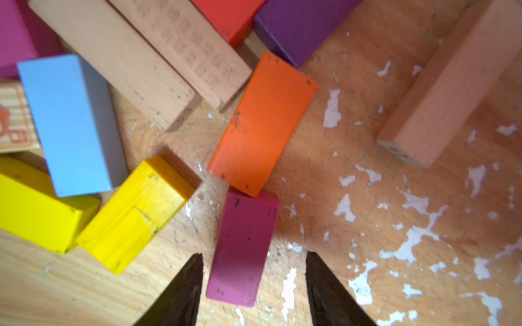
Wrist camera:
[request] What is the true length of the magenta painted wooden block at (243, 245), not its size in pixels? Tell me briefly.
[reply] It's 5.6cm long.
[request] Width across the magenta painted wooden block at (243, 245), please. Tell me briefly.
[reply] Close to 2.7cm.
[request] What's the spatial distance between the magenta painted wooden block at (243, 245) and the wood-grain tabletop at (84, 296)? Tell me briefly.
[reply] It's about 11.7cm.
